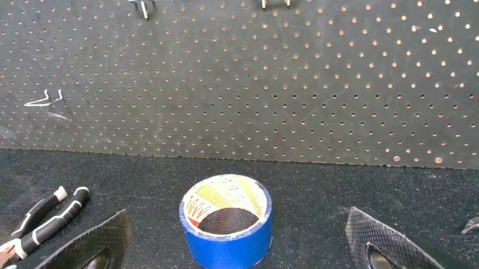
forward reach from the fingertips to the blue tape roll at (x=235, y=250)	0.067 m.
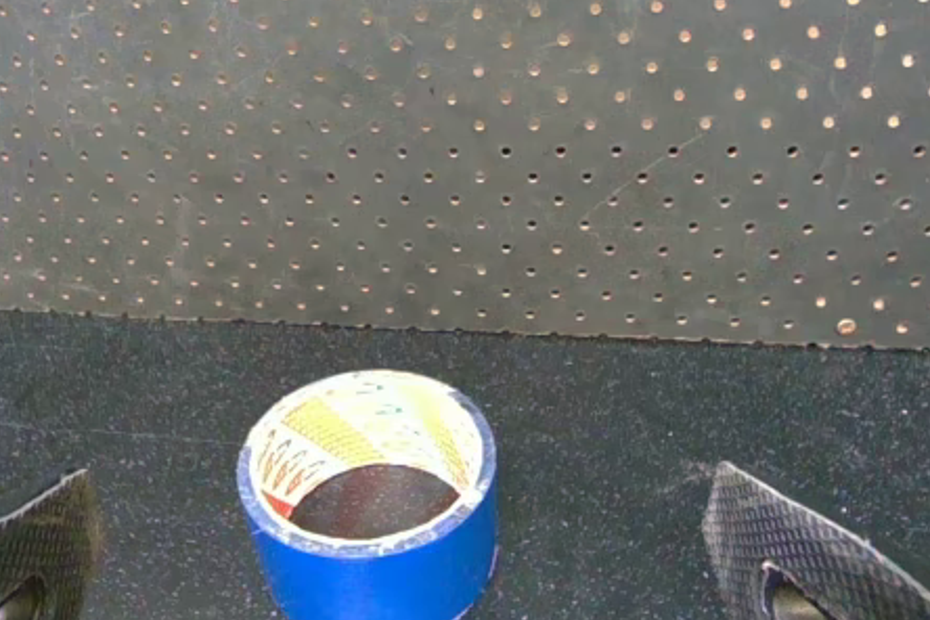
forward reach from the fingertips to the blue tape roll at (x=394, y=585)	0.067 m.
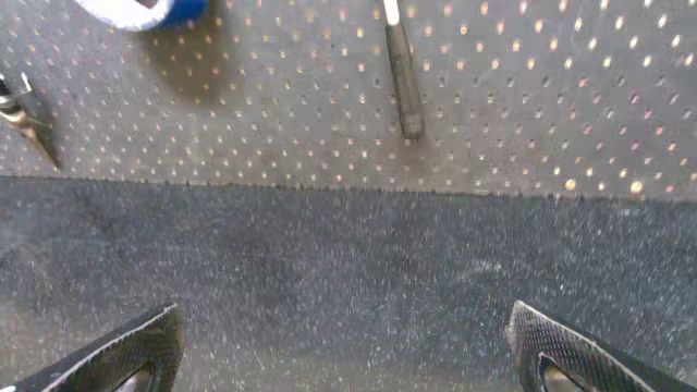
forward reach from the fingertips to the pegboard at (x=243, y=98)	0.250 m.
